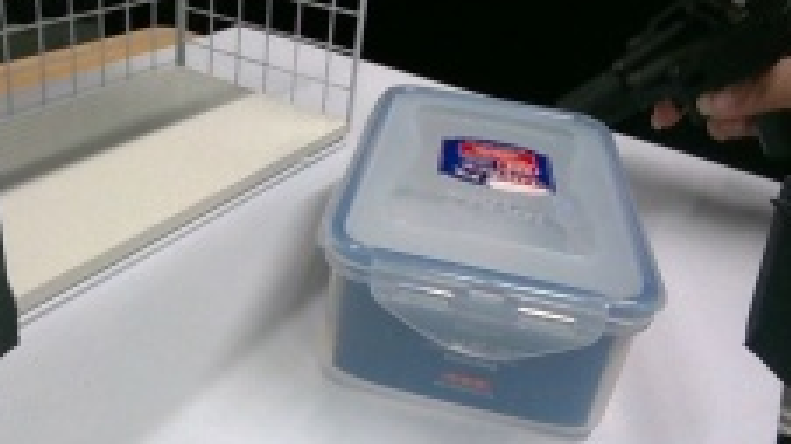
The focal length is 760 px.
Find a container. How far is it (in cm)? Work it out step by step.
Position in the image: (488, 249)
Opposite edges: (328, 217), (661, 297)
Apparent size = sqrt((661 - 328)^2 + (297 - 217)^2) = 342 px
True size: about 12.5 cm
Depth = focal length * true size / apparent size = 760 * 12.5 / 342 = 27.8 cm
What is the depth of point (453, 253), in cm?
28.3
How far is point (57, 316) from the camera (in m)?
0.328
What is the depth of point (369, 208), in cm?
30.9
